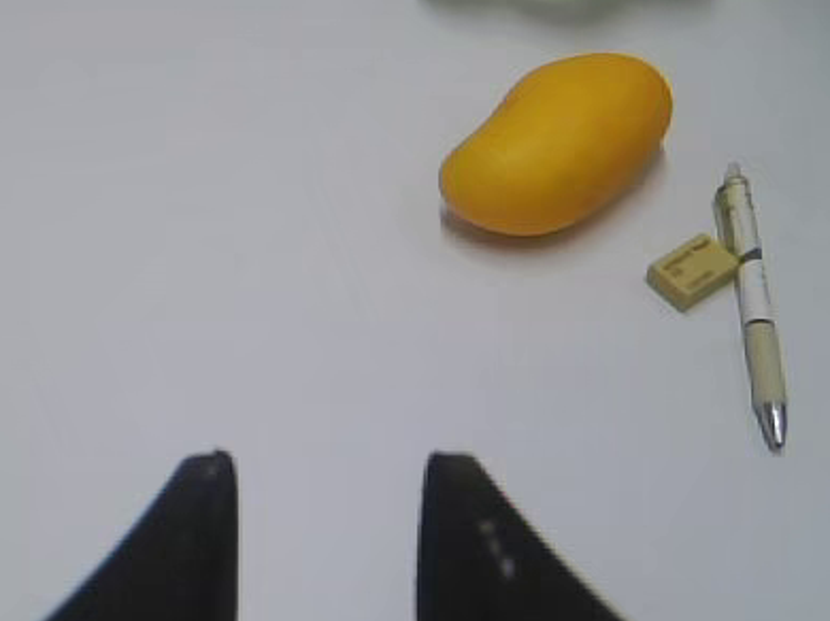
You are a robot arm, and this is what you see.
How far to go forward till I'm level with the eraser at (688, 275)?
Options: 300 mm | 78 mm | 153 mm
300 mm
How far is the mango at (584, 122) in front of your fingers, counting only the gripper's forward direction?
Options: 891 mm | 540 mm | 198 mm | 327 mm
327 mm
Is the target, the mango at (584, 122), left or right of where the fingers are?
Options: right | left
right
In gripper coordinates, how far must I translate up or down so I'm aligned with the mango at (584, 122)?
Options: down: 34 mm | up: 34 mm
down: 34 mm
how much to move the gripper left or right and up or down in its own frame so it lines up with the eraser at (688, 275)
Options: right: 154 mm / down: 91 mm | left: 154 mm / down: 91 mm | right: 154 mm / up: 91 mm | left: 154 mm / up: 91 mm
right: 154 mm / down: 91 mm
